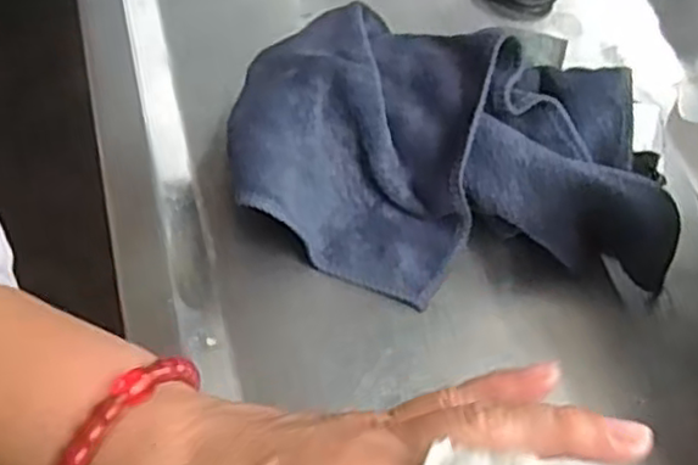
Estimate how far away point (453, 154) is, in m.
0.377
